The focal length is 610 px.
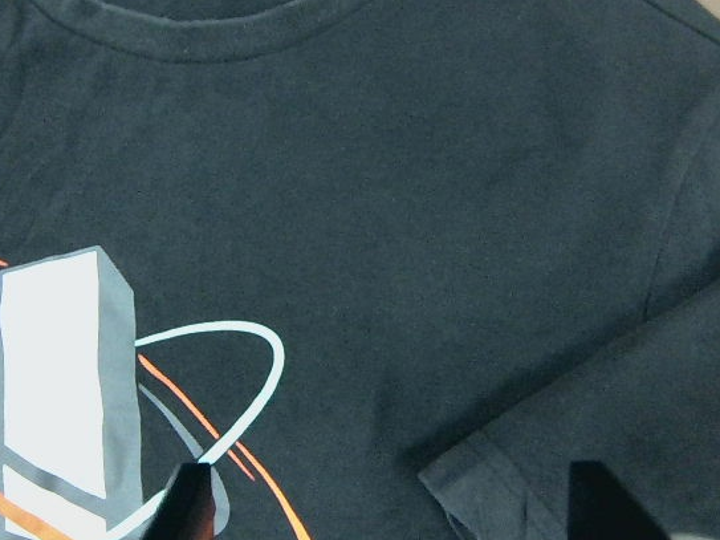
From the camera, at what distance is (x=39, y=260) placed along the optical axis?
21.4cm

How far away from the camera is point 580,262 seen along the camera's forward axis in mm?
209

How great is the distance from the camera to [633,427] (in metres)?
0.192

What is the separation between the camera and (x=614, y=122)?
0.709 feet

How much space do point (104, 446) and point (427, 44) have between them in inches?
7.11

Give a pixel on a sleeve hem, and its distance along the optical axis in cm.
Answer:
[483,486], 18.9 cm

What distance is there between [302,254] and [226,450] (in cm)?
7.0

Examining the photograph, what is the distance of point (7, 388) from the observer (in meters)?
0.207

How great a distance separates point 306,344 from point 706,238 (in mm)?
138

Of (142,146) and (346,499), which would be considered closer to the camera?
(346,499)

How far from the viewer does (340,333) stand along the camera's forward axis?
0.682ft

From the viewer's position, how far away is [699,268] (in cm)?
20.7

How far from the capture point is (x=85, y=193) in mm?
217

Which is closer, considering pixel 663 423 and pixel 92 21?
pixel 663 423

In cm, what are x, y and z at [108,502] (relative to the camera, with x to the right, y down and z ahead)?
(-8.3, 7.6, 20.1)

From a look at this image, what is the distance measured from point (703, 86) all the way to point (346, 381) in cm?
16.1

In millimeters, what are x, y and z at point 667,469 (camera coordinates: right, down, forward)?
(93, 60, 190)
